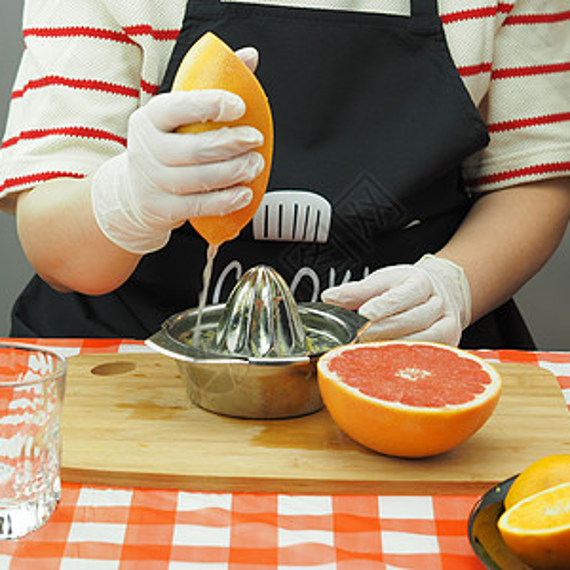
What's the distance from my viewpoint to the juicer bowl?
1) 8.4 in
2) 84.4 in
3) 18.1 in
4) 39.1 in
4
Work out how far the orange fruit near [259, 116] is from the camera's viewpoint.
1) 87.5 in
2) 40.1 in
2
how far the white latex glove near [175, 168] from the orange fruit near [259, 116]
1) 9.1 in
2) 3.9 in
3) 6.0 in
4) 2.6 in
4
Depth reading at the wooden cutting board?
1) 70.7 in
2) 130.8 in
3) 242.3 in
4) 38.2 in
4
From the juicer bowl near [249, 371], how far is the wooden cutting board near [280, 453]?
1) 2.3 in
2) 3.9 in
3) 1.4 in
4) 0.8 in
1
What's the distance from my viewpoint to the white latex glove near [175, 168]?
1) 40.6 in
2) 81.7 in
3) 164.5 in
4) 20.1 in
1
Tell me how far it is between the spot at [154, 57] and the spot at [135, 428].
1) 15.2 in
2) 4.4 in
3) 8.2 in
1
